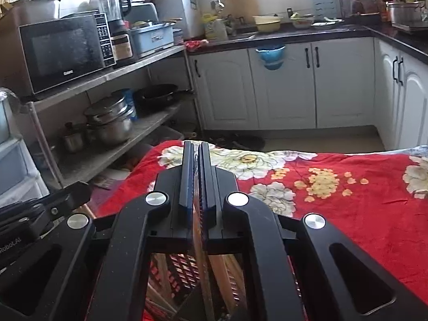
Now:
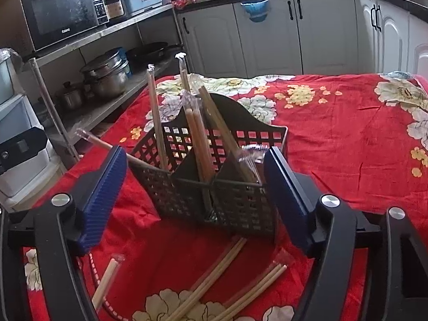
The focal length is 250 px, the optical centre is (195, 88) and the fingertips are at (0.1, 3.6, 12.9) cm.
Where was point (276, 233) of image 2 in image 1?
out of view
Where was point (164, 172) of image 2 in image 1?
[167, 308]
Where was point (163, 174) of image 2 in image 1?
[166, 309]
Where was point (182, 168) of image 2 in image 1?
[188, 307]
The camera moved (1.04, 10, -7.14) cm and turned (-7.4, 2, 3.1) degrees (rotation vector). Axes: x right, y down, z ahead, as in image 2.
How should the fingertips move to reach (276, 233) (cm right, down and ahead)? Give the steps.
Same point in image 1: out of view, so can't triangulate
Depth ≈ 23.7 cm
Right of the camera ≈ 9.2 cm
Down from the camera ≈ 16.4 cm
Offset = (right, down, depth) - fingertips = (9.2, 16.4, 23.7) - (0.1, 3.6, 12.9) = (9.1, 12.8, 10.8) cm
If I closed now, would that point be between the fingertips? no
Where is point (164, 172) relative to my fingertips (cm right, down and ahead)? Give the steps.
Same point in image 1: (167, 308)
Lens distortion: too large to triangulate
Depth ≈ 26.6 cm
Right of the camera ≈ -3.4 cm
Down from the camera ≈ 9.4 cm
Offset = (right, down, depth) - fingertips = (-3.4, 9.4, 26.6) - (0.1, 3.6, 12.9) = (-3.5, 5.8, 13.7) cm
If I closed now, would that point be between the fingertips? no
